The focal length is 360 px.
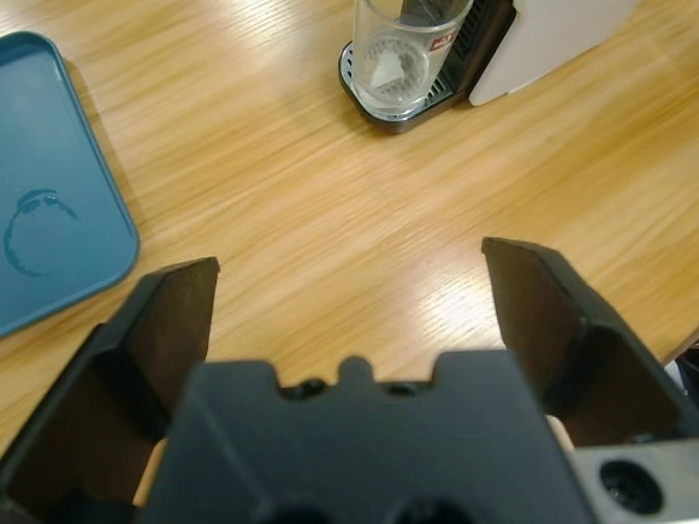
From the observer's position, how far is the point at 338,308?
28.3 cm

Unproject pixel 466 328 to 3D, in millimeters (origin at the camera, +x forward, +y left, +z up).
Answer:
(288, -95, -54)

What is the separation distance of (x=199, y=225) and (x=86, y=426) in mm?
241

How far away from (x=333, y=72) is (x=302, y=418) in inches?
13.32

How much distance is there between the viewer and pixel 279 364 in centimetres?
26.9

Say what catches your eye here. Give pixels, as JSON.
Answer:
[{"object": "glass", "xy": [409, 40]}]

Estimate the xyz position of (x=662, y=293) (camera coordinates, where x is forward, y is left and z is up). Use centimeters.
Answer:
(31.0, -27.2, -2.8)

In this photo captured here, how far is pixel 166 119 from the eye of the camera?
304 millimetres

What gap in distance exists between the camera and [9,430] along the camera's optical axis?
23.8cm

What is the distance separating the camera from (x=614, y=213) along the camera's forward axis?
0.323 meters

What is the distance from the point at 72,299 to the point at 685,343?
0.495 metres

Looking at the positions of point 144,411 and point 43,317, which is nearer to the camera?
point 144,411

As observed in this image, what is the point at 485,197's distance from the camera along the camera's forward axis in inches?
12.43

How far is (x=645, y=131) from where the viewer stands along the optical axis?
346mm

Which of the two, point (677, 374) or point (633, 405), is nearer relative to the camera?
point (633, 405)

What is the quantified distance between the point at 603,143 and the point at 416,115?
0.602 ft

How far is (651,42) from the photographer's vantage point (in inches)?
14.64

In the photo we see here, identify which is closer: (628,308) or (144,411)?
(144,411)
